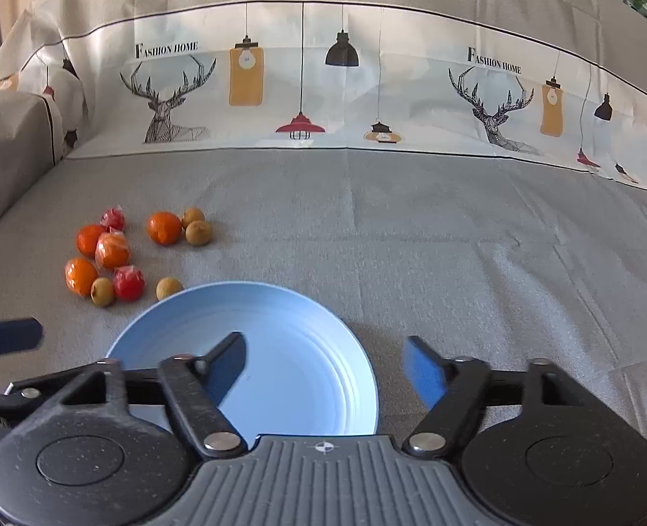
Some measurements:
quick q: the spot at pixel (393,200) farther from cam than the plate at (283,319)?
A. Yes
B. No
A.
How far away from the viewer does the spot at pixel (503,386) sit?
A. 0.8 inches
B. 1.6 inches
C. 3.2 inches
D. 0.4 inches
C.
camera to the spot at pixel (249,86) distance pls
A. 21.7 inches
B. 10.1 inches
A.
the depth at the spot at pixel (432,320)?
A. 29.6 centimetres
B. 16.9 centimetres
A.
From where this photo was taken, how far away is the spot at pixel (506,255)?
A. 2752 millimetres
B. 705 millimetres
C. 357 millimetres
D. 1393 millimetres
C.
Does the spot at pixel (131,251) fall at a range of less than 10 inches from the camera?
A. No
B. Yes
A.
